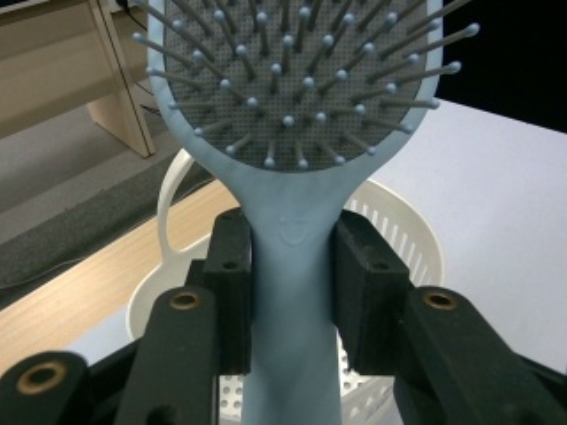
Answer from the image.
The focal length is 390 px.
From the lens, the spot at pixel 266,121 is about 8.7 cm away.
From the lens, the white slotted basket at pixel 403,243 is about 23.2 cm away.
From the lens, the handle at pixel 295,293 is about 9.4 cm away.
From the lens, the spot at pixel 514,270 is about 31.4 cm away.
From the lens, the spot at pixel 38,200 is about 149.1 cm away.
